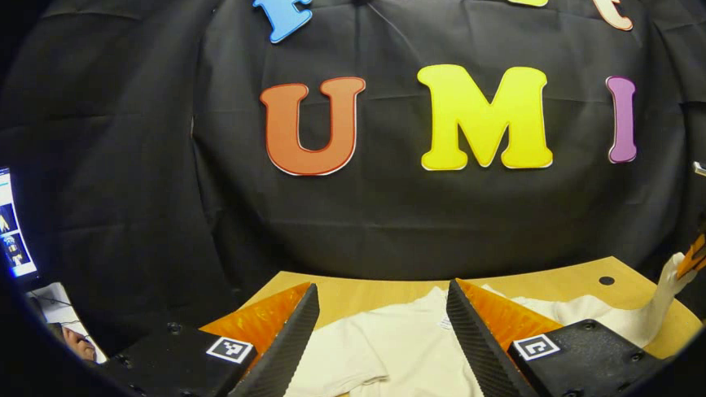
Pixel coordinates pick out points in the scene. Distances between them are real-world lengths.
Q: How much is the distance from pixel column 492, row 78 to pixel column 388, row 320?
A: about 69.6 centimeters
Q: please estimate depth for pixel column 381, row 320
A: about 51.1 centimeters
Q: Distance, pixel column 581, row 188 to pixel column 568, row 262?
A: about 26.5 centimeters
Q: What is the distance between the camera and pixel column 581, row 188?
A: about 50.6 centimeters
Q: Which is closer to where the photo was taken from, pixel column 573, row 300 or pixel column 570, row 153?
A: pixel column 573, row 300
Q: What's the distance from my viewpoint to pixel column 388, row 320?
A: about 50.9 centimeters
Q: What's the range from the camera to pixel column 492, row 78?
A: about 51.2 centimeters
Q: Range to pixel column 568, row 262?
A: about 56.5 centimeters
